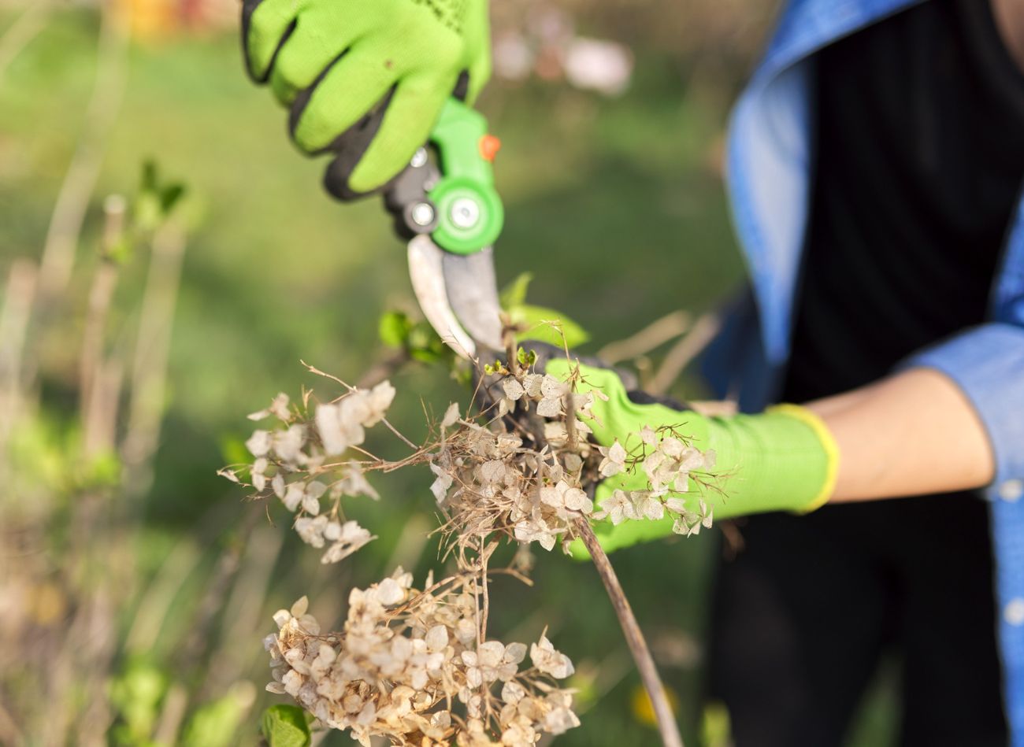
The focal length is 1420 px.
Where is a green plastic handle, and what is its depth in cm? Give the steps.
Location: (464, 183)
Edges: (458, 101), (470, 252)
Apparent size = √((470 − 458)² + (252 − 101)²) = 151 px
True size ≈ 8.3 cm
Distance = focal length × true size ÷ apparent size = 1420 × 8.3 ÷ 151 = 78.1 cm
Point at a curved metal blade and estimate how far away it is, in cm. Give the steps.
Location: (436, 293)
Edges: (415, 238), (463, 357)
Apparent size = √((463 − 415)² + (357 − 238)²) = 128 px
True size ≈ 6.9 cm
Distance = focal length × true size ÷ apparent size = 1420 × 6.9 ÷ 128 = 76.5 cm
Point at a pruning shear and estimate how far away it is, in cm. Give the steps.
Location: (454, 229)
Edges: (446, 105), (461, 356)
Apparent size = √((461 − 446)² + (356 − 105)²) = 251 px
True size ≈ 13.7 cm
Distance = focal length × true size ÷ apparent size = 1420 × 13.7 ÷ 251 = 77.5 cm
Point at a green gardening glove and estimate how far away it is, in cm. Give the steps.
Location: (736, 442)
Edges: (594, 438), (836, 473)
Apparent size = √((836 − 594)² + (473 − 438)²) = 245 px
True size ≈ 12.7 cm
Distance = focal length × true size ÷ apparent size = 1420 × 12.7 ÷ 245 = 73.6 cm
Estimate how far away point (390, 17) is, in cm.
75.7
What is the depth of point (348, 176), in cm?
77.3
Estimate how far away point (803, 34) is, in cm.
98.1
